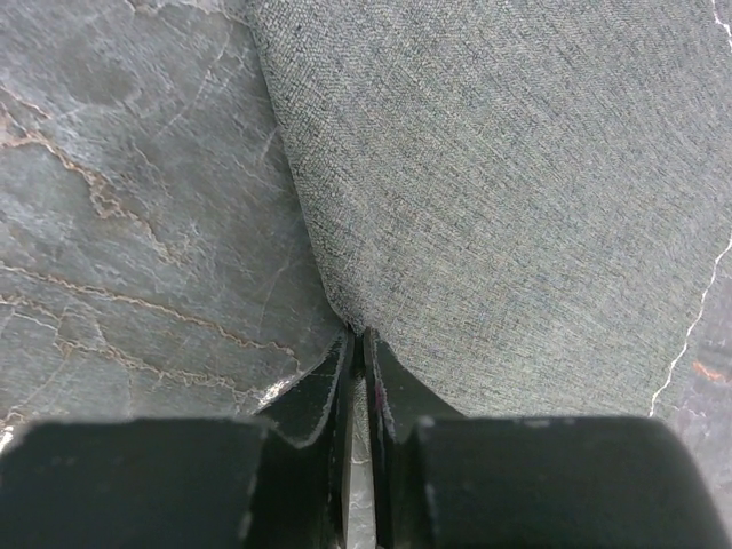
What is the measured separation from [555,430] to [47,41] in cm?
12.1

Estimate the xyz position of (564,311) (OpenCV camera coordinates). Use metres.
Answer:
(0.095, 0.017, 0.211)

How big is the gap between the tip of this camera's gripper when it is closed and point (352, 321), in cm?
0.6

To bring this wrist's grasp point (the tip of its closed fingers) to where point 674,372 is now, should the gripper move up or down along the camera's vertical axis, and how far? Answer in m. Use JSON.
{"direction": "down", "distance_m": 0.042}

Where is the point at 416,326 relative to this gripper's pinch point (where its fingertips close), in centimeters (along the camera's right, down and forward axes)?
(2.2, -0.2, 1.7)

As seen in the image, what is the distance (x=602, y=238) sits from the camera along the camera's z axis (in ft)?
0.701

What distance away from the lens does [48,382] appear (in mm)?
111

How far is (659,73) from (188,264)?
0.225 meters

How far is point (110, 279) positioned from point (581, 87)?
187 millimetres

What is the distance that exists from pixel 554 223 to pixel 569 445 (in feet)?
0.579

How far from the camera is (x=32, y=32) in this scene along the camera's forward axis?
95 mm

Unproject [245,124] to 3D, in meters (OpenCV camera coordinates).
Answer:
(-0.032, -0.041, 0.120)

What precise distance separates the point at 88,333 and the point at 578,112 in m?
0.193

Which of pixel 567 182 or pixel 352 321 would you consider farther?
pixel 567 182

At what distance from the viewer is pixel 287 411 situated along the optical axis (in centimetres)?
8.1

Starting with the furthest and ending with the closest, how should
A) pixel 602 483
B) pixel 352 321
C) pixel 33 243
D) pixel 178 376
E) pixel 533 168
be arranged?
pixel 533 168, pixel 352 321, pixel 178 376, pixel 33 243, pixel 602 483

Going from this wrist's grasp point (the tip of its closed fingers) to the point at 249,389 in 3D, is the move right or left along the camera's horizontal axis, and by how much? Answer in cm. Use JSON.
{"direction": "left", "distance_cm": 3.4}

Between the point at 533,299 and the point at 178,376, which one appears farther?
the point at 533,299

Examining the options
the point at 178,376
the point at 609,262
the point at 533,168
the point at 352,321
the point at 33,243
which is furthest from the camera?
the point at 609,262

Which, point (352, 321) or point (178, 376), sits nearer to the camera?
point (178, 376)

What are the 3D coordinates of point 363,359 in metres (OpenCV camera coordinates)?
(0.000, 0.028, 0.148)

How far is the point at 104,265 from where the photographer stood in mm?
111

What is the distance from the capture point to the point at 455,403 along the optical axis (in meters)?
0.187

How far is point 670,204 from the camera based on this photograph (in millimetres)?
239

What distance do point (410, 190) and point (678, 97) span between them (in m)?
0.168

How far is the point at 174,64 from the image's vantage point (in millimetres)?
109

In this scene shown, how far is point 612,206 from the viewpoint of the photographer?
0.212 m
